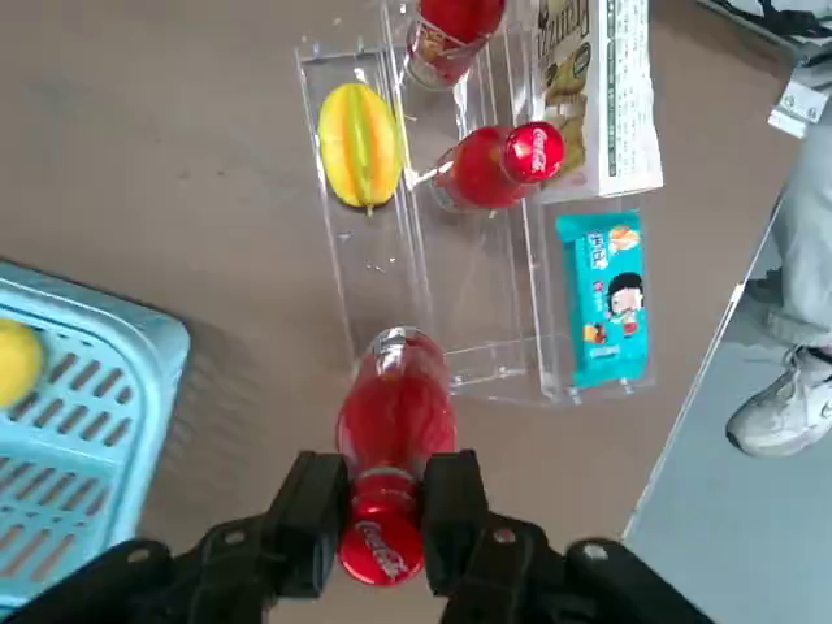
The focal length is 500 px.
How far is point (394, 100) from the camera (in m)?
0.476
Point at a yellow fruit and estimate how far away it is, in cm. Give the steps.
Position in the image: (359, 137)
Opposite edges: (348, 83), (372, 207)
Size in the image = sqrt((372 - 348)^2 + (207 - 83)^2) = 126 px
True size: about 10.5 cm
Depth = focal length * true size / size in the image = 500 * 10.5 / 126 = 41.7 cm
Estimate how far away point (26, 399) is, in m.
0.479
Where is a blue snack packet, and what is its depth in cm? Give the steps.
Position in the image: (602, 243)
Opposite edges: (597, 213), (615, 378)
Size in the image = sqrt((615 - 597)^2 + (378 - 213)^2) = 166 px
True size: about 11.7 cm
Depth = focal length * true size / size in the image = 500 * 11.7 / 166 = 35.2 cm
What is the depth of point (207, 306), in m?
0.488
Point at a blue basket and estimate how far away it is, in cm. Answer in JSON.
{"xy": [82, 441], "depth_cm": 49.1}
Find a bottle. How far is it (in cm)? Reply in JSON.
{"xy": [498, 165], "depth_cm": 26.3}
